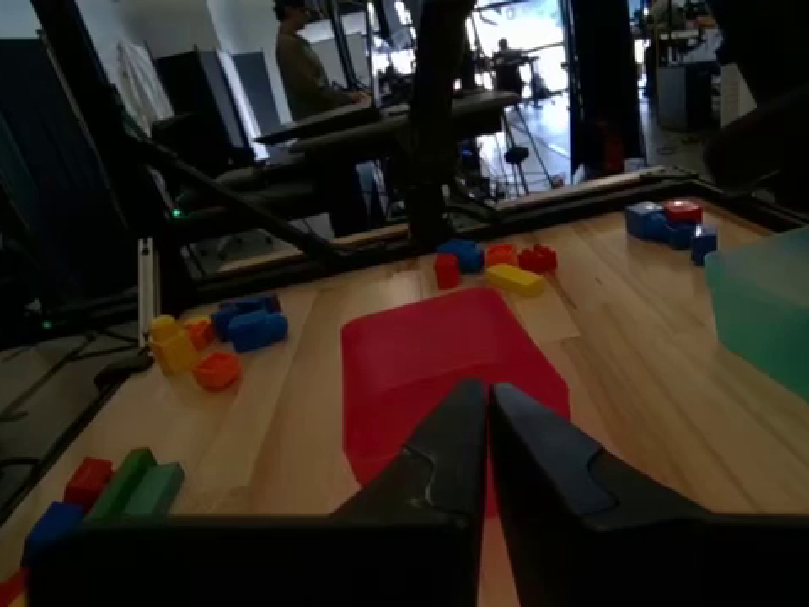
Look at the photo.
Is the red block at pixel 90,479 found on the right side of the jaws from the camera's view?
No.

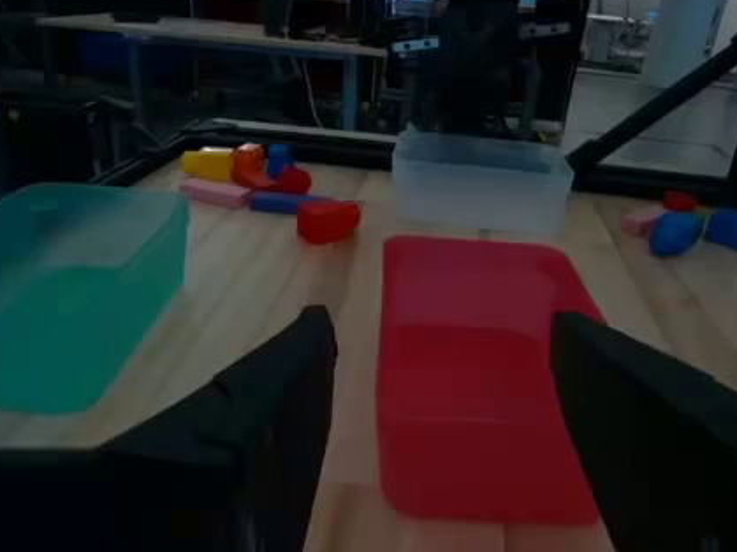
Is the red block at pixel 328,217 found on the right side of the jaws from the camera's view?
No.

